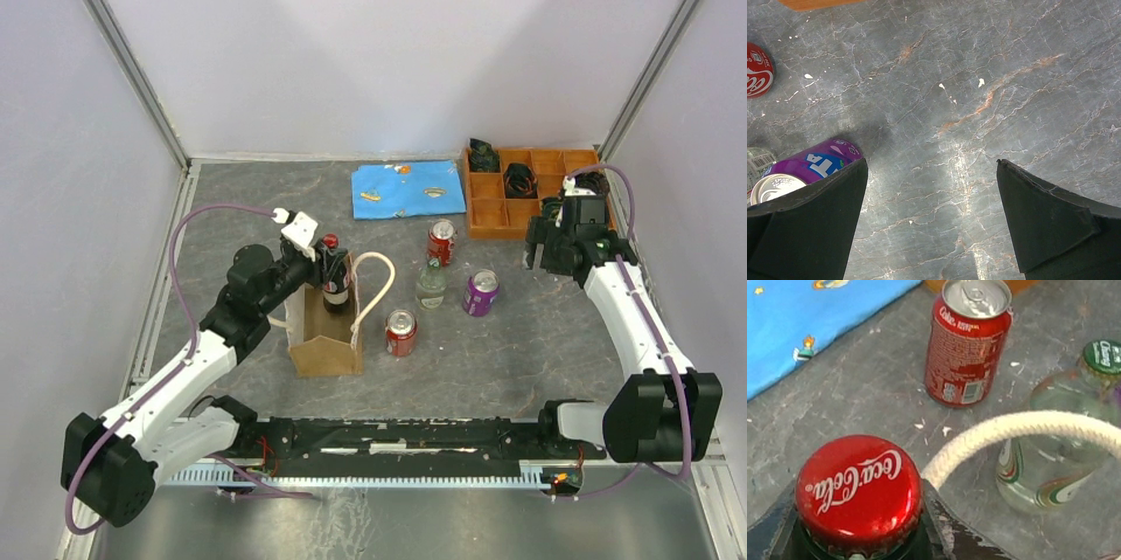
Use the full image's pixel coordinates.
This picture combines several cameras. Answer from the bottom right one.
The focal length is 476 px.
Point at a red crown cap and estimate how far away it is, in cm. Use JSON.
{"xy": [859, 492], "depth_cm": 10.0}
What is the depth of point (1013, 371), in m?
0.477
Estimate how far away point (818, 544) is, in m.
0.094
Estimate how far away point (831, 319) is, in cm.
49.7
